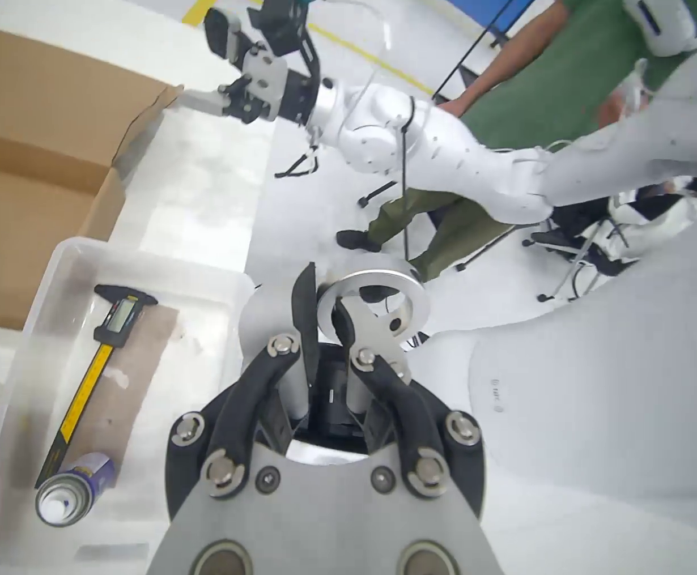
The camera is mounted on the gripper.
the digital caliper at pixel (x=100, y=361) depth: 0.29 meters
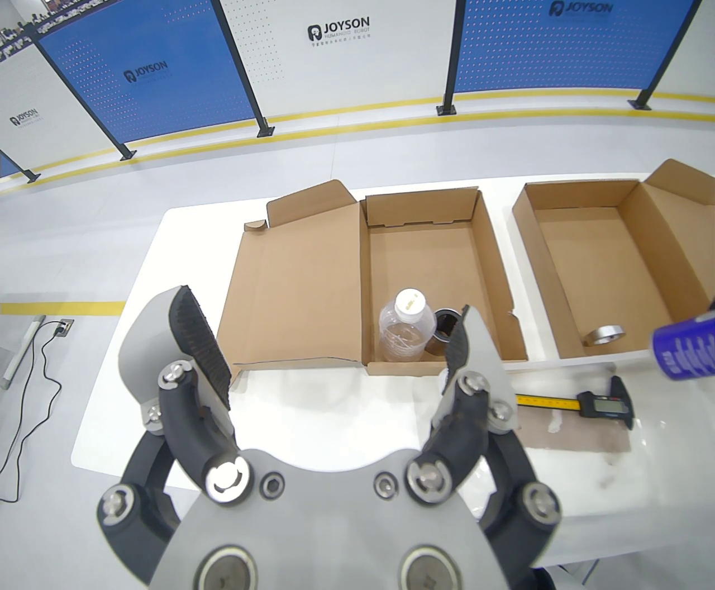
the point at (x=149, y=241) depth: 1.80 meters
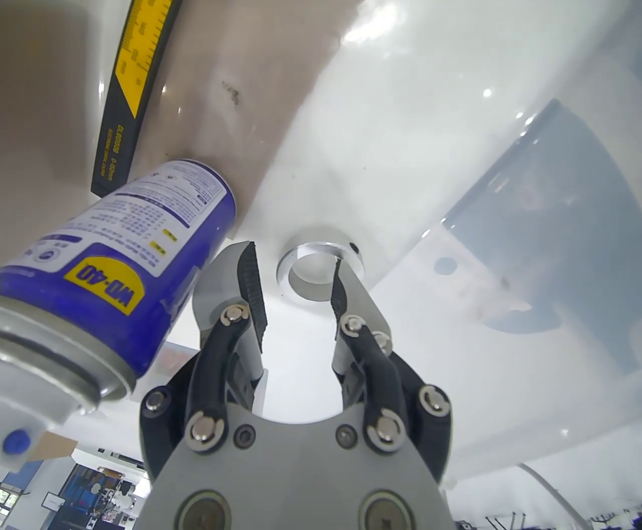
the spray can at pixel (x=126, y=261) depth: 0.06 meters
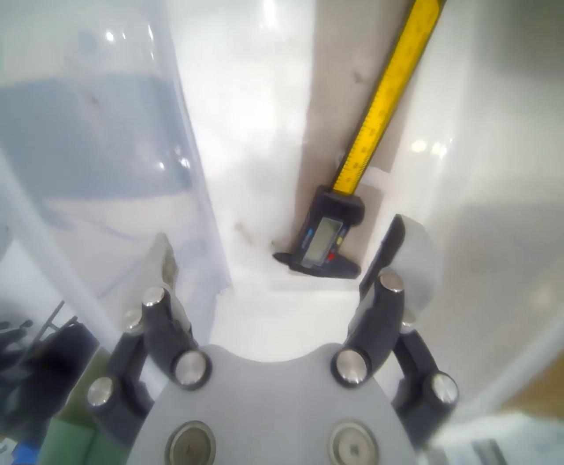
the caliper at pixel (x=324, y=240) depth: 0.15 meters
